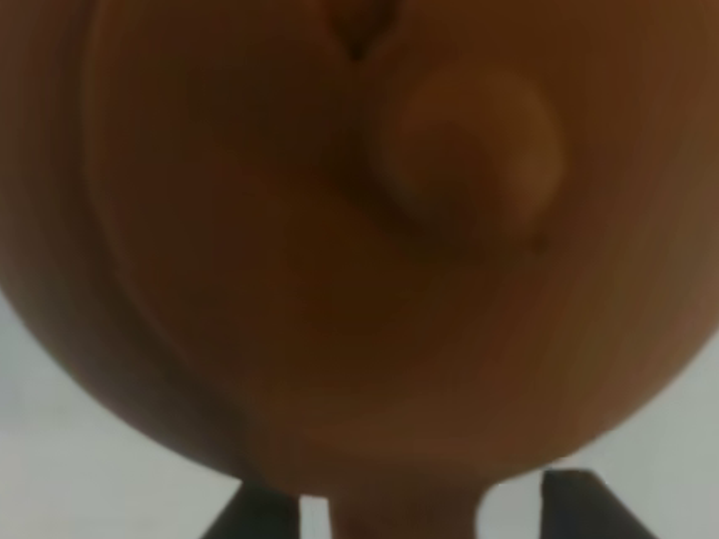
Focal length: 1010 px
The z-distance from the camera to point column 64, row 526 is 189 mm.
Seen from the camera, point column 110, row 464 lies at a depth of 185 mm.
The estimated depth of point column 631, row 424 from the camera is 195 mm.
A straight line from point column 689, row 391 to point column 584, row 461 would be 24 mm long.
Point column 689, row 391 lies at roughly 193 mm from the camera.
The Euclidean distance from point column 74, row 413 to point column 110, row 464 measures 12 mm.
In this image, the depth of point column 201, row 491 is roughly 189 mm.
